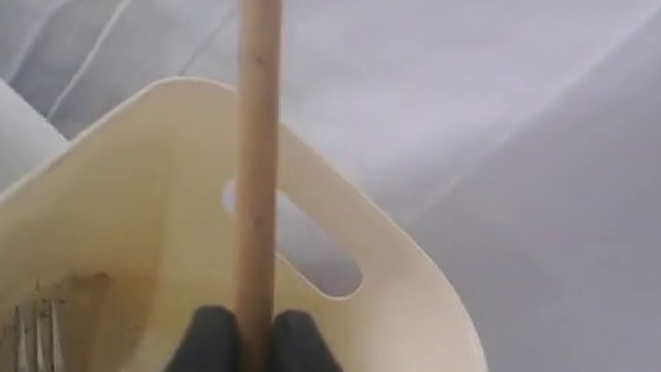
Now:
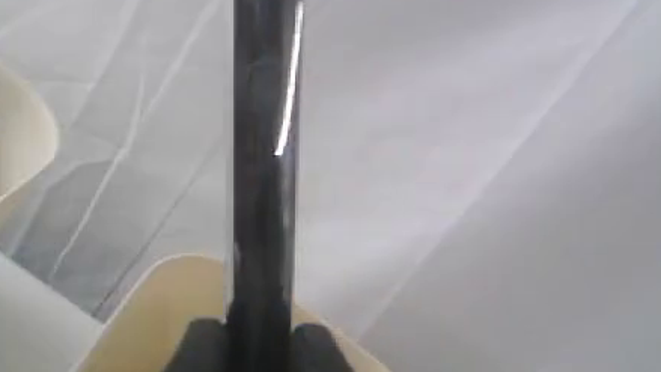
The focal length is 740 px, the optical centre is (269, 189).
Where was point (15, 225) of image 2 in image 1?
[14, 51]
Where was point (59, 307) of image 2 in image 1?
[49, 146]
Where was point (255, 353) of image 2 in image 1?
on the gripper
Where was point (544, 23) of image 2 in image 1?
out of view
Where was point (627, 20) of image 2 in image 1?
out of view
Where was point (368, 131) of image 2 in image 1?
out of view
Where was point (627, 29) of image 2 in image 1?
out of view
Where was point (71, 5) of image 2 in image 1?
out of view
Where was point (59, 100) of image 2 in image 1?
out of view
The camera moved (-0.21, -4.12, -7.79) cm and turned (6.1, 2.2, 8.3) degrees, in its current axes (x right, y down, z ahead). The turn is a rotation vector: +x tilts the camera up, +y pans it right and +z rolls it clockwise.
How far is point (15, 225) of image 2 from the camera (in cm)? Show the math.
Same point in image 1: (14, 51)
Lens distortion: small
With the camera's turn undone = (14, 51) rotated by (-6.1, -2.2, -8.3) degrees = (-27, 170)
Parallax in y = 170 - 225 = -55 px
Pixels from centre = 170 - 189 = -19 px
Depth = (focal length * move down - pixels from centre * move ahead) / parallax = (740 * (-4.12) - (-19) * (-7.79)) / (-55) = (-3048.8 - 148.01) / (-55) = -3196.81 / (-55) = 58.1 cm
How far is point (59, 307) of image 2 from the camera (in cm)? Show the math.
Same point in image 1: (49, 146)
Lens distortion: small
With the camera's turn undone = (49, 146) rotated by (-6.1, -2.2, -8.3) degrees = (19, 259)
Parallax in y = 259 - 307 = -48 px
Pixels from centre = 259 - 189 = 70 px
Depth = (focal length * move down - pixels from centre * move ahead) / parallax = (740 * (-4.12) - 70 * (-7.79)) / (-48) = (-3048.8 - (-545.3)) / (-48) = -2503.5 / (-48) = 52.2 cm
